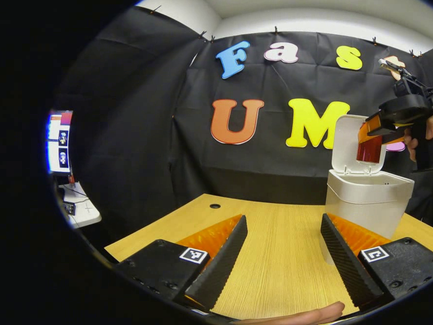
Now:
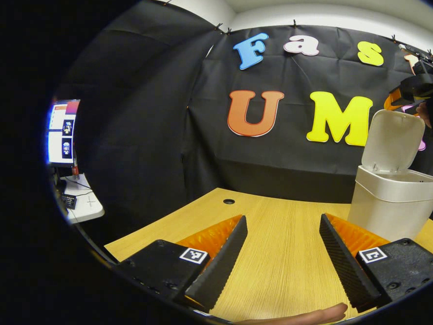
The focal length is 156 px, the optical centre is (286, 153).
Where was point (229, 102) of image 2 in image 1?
[212, 111]
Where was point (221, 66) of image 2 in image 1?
[204, 75]
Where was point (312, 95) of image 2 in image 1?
[291, 102]
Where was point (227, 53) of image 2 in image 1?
[210, 61]
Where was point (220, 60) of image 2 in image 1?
[203, 69]
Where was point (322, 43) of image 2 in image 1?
[301, 50]
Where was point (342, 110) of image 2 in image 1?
[320, 116]
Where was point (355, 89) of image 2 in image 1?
[332, 94]
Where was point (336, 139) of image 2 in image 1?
[315, 144]
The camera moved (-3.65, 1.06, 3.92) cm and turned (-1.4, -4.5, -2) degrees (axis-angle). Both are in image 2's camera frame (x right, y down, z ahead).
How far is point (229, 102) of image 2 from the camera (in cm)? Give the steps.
Match in image 1: (212, 111)
Lens distortion: too large to triangulate
Estimated depth ≈ 73.8 cm
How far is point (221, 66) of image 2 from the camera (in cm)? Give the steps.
Match in image 1: (204, 75)
Lens distortion: too large to triangulate
Estimated depth ≈ 73.4 cm
